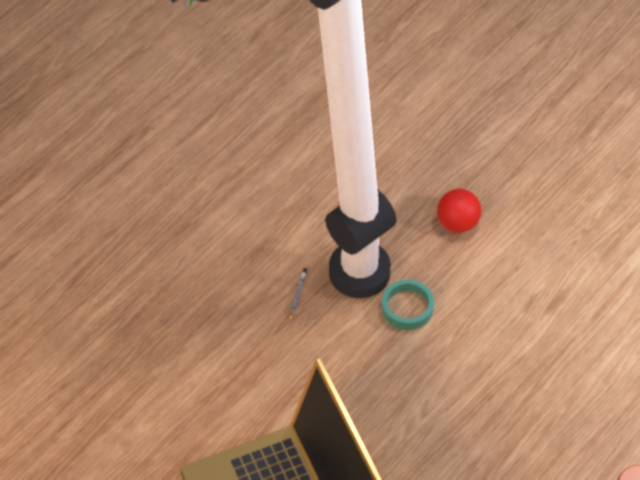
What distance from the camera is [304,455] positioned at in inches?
117.72

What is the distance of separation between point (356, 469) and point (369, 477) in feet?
0.142

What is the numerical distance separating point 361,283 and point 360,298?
33 millimetres

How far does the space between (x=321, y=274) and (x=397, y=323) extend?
181 mm

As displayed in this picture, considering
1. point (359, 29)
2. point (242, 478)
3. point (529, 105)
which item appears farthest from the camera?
point (529, 105)

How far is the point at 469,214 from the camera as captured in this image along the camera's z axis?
10.579ft

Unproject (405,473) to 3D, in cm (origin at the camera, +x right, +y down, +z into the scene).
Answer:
(14.5, 39.7, 298.2)

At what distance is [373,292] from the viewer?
3.183 meters

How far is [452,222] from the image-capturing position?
323.0 cm

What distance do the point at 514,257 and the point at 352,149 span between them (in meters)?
0.490

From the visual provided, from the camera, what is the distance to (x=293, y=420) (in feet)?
9.871

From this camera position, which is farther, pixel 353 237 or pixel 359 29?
pixel 353 237

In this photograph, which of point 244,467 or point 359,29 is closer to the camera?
point 359,29

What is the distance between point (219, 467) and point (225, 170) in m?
0.650

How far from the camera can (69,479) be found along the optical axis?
2.979m

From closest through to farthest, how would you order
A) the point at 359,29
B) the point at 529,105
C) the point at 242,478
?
1. the point at 359,29
2. the point at 242,478
3. the point at 529,105

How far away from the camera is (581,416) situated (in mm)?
3046

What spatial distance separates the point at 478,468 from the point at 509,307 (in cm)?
33.7

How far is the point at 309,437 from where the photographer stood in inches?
116.51

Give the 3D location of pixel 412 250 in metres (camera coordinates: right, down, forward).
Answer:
(0.172, 0.019, 3.256)

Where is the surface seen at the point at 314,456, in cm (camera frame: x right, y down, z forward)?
(-0.9, 36.4, 295.3)

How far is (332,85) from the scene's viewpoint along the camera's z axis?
2.810m
